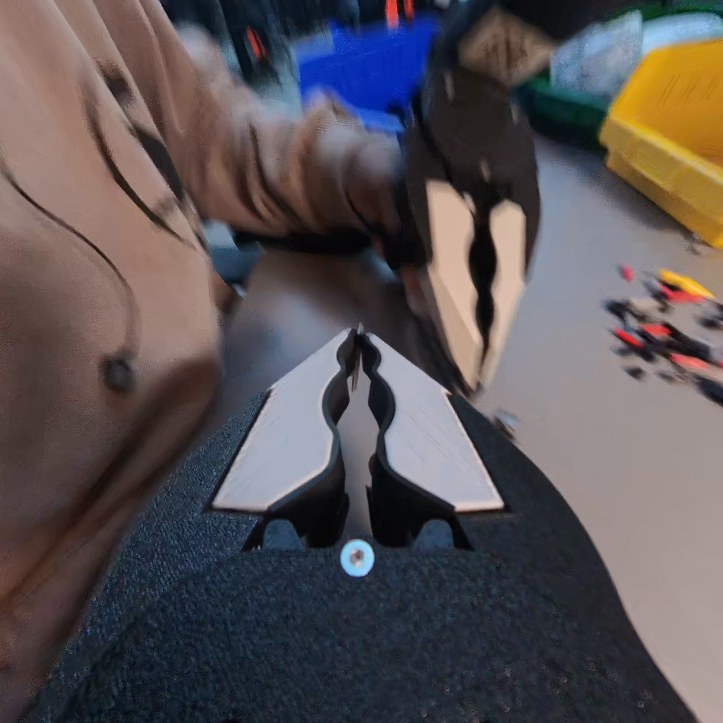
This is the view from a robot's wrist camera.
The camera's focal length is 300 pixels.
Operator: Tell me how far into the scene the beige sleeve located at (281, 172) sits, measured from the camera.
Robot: 24.8 centimeters
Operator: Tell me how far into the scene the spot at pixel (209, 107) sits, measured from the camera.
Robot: 27.0 centimeters
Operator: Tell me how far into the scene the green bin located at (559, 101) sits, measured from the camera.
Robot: 41.1 centimeters
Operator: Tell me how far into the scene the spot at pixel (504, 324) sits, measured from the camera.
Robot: 16.5 centimeters
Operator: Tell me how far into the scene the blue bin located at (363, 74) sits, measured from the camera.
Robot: 50.2 centimeters
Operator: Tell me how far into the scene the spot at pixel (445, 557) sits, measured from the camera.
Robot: 5.2 centimeters
